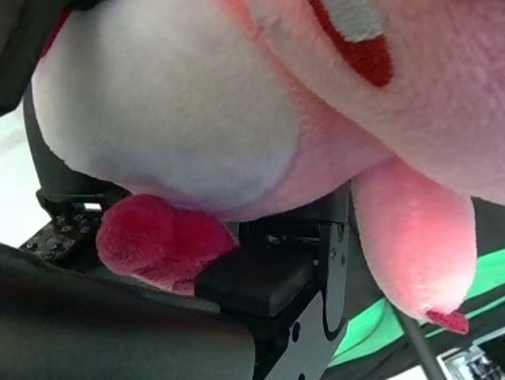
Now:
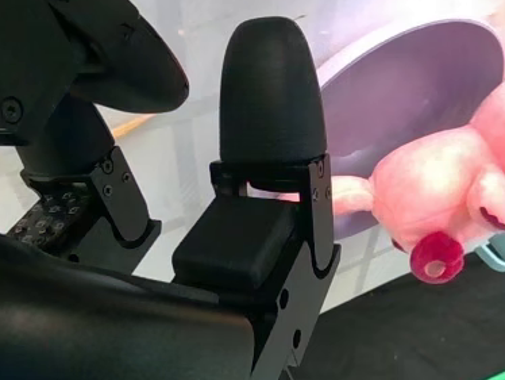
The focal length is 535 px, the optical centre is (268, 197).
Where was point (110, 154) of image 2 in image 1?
moved
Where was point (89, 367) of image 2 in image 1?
on the gripper
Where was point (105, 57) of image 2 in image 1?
on the gripper
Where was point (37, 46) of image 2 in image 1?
on the gripper
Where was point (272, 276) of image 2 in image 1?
on the gripper
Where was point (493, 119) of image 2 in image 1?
out of view
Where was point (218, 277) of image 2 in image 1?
on the gripper
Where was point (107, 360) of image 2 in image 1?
on the gripper
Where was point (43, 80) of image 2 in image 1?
on the gripper
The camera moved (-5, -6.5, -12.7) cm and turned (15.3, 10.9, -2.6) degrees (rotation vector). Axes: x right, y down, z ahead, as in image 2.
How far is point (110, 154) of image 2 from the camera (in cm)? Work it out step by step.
Same point in image 1: it moved, so can't triangulate
Depth by eye ≈ 13.6 cm
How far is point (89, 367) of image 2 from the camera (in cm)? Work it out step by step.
Same point in image 1: it moves with the camera, so can't triangulate
Depth by eye ≈ 6.2 cm
